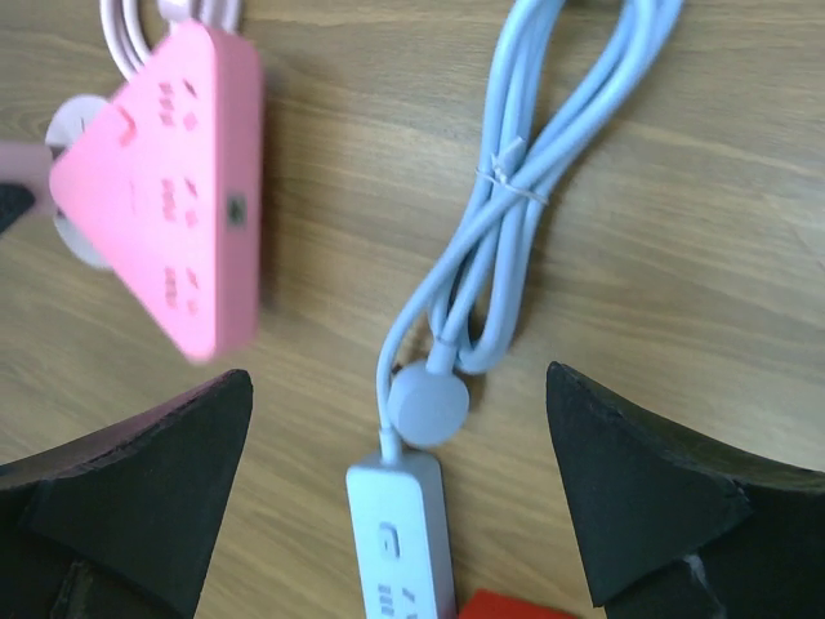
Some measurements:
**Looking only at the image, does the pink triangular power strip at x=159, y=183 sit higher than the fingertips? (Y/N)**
Y.

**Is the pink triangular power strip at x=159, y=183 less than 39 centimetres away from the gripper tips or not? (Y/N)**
Y.

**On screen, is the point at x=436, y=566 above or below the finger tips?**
Below.

